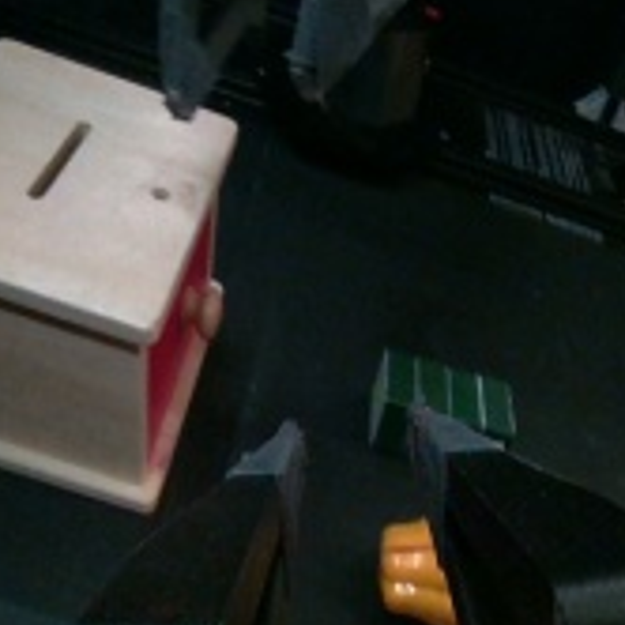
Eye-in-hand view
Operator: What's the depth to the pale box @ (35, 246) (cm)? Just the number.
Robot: 27.7
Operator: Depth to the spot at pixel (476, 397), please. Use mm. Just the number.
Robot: 365
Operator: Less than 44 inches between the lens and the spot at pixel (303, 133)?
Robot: Yes.
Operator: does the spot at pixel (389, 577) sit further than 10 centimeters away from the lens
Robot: Yes.
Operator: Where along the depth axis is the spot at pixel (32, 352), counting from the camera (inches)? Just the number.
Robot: 11.4
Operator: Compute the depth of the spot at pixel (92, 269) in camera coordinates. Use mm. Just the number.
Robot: 276
